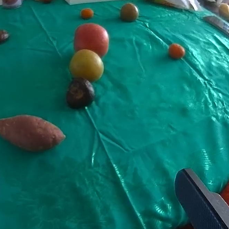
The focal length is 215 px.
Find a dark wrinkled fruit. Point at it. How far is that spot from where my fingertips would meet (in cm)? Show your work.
Where the fingertips would meet: at (84, 163), depth ≈ 13.1 cm
Dark wrinkled fruit: at (80, 93), depth ≈ 29.2 cm
Forward = object depth - fingertip depth = 29.2 - 13.1 = 16.1 cm
Right of the fingertips ≈ -0.6 cm
Down from the fingertips ≈ -5.3 cm
Straight-line distance = √(forward² + right² + down²) = √(16.1² + (-0.6)² + (-5.3)²) = 17.0 cm
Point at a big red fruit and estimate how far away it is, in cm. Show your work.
Location: (90, 40)
Edges: (74, 35), (109, 43)
Apparent span = √((109 - 74)² + (43 - 35)²) = 36 px
Real span ≈ 6.0 cm
Depth = focal length · real span / apparent span = 215 · 6.0 / 36 = 35.8 cm
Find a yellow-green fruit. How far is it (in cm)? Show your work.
Location: (87, 65)
Edges: (70, 61), (104, 69)
Apparent span = √((104 - 70)² + (69 - 61)²) = 35 px
Real span ≈ 5.2 cm
Depth = focal length · real span / apparent span = 215 · 5.2 / 35 = 31.9 cm
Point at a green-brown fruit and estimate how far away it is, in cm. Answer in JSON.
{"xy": [129, 12], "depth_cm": 49.0}
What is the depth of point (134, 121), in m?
0.29
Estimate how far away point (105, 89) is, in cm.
33.3
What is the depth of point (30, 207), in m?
0.20
